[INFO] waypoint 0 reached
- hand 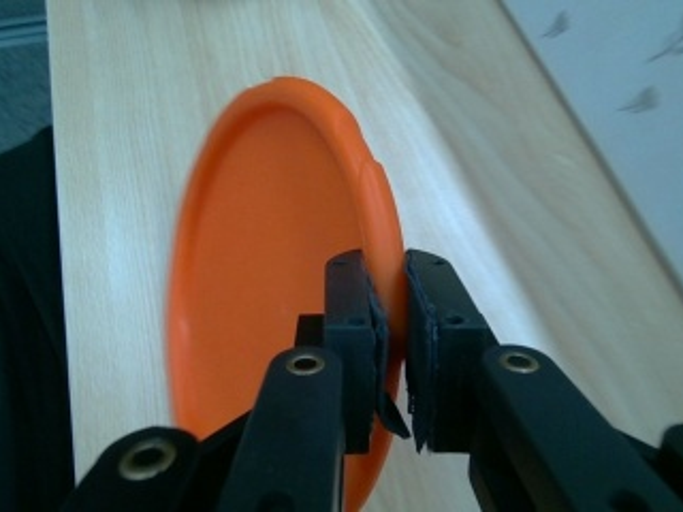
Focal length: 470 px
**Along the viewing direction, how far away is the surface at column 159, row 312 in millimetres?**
221 millimetres

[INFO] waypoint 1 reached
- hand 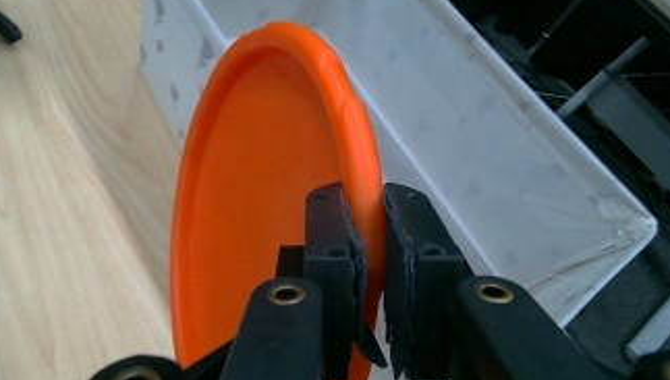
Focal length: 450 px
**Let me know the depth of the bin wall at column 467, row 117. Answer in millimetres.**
515 millimetres

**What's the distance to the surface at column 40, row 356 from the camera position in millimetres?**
354 millimetres

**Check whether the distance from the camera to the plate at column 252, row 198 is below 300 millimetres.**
yes

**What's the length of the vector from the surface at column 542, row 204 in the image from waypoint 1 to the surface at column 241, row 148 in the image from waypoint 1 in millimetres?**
374 millimetres

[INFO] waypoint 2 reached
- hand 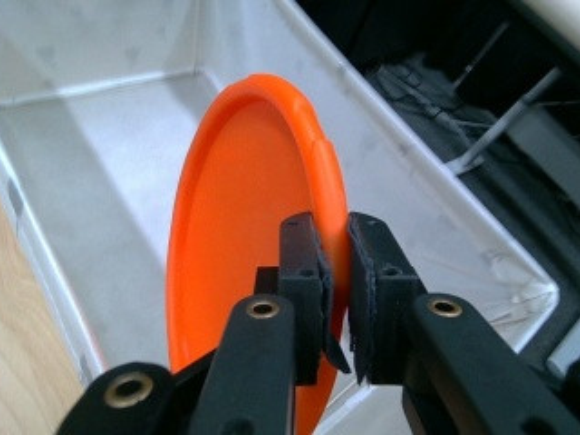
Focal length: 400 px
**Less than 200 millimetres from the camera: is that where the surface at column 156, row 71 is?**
no

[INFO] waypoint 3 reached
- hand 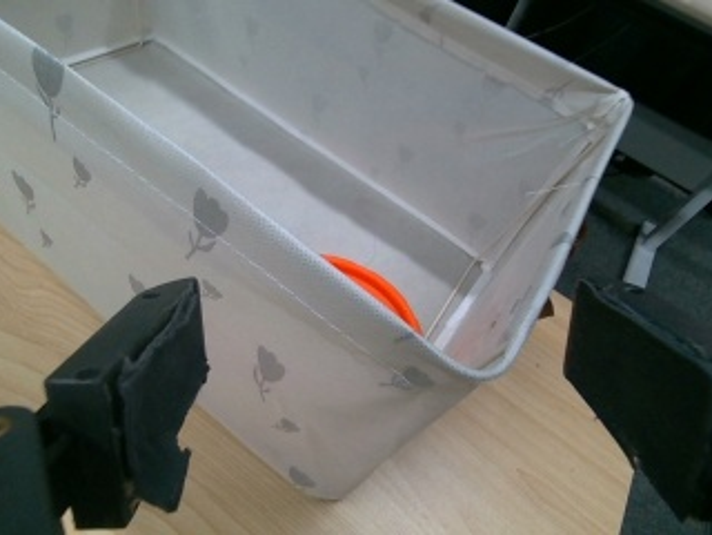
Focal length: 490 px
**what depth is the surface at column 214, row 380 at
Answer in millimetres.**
272 millimetres

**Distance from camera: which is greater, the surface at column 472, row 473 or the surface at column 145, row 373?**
the surface at column 472, row 473

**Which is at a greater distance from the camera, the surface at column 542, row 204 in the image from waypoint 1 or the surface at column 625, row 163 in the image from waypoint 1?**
the surface at column 625, row 163 in the image from waypoint 1

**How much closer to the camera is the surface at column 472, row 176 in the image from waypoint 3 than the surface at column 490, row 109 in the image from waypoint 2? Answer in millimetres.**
1433 millimetres

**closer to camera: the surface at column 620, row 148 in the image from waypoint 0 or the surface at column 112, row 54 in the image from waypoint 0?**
the surface at column 620, row 148 in the image from waypoint 0

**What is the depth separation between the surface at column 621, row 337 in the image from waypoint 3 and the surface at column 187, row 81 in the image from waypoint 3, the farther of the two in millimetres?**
435 millimetres

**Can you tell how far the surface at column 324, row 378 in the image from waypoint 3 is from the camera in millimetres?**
205 millimetres

